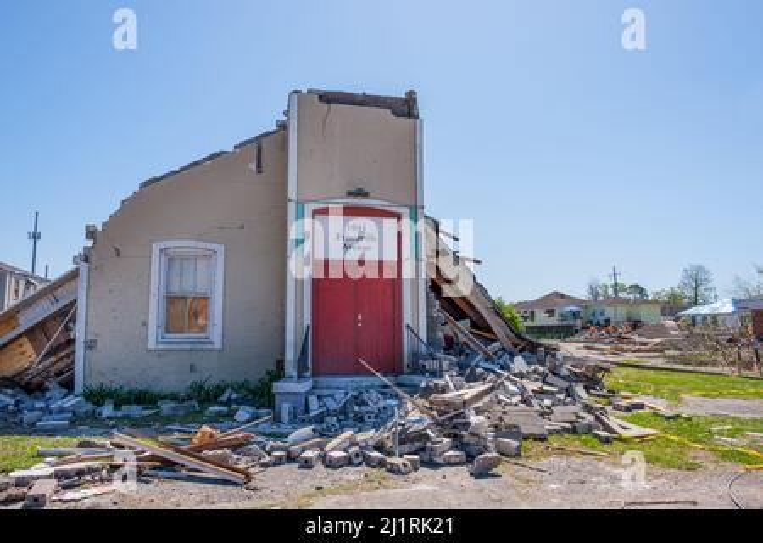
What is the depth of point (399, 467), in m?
5.445
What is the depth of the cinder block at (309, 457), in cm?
564.8
